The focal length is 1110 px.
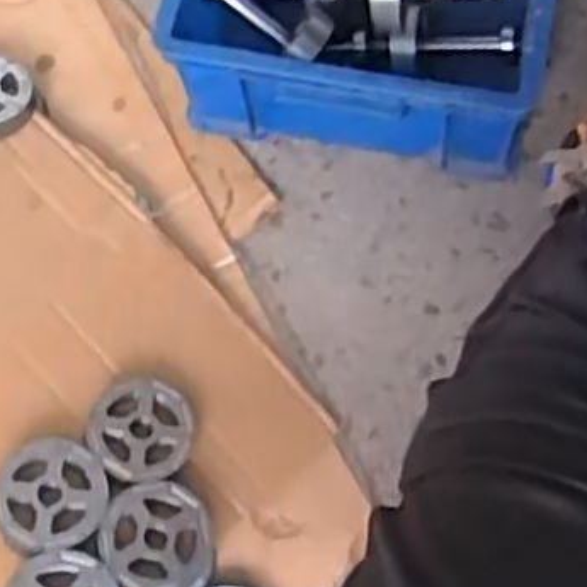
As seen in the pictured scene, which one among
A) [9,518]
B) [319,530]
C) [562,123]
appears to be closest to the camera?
[9,518]

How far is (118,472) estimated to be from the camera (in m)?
0.807

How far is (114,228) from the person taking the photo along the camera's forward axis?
904 mm

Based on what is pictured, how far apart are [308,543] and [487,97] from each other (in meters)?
0.362

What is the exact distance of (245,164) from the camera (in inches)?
37.89

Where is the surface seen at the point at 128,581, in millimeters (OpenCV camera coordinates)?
(-112, 195, 776)

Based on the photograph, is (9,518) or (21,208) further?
(21,208)

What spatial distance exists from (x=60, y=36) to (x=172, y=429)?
0.402 metres

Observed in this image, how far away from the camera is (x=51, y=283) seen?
2.862ft

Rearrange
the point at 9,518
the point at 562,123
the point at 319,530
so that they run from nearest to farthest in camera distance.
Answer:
1. the point at 9,518
2. the point at 319,530
3. the point at 562,123

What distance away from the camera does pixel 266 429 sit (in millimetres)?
870

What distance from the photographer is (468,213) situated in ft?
3.064

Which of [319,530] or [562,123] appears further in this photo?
[562,123]

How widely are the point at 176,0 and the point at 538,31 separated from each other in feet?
0.918

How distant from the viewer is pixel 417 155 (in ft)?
3.095

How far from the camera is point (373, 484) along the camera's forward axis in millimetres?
866

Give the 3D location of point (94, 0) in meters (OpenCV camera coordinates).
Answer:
(-0.187, -0.274, 1.028)

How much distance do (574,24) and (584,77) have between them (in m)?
0.060

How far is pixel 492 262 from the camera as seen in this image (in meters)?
0.920

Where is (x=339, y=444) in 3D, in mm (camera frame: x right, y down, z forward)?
(36, 118, 880)

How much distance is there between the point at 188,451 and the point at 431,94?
12.58 inches

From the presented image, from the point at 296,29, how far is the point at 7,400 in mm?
362

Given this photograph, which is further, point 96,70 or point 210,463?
point 96,70
